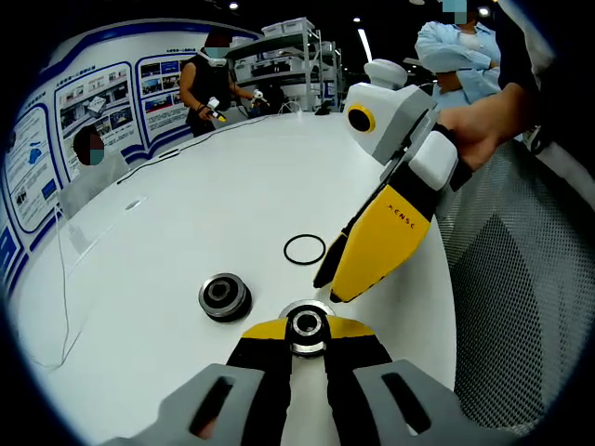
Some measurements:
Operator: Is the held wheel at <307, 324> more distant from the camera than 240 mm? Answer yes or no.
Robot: No.
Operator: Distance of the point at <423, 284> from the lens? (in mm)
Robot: 153 mm.
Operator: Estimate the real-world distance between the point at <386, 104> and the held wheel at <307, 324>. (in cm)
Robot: 16.8 cm.
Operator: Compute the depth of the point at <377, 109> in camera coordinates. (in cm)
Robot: 12.4 cm.
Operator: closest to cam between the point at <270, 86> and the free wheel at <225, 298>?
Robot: The free wheel at <225, 298>.
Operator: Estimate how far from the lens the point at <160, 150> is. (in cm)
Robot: 171.4 cm.
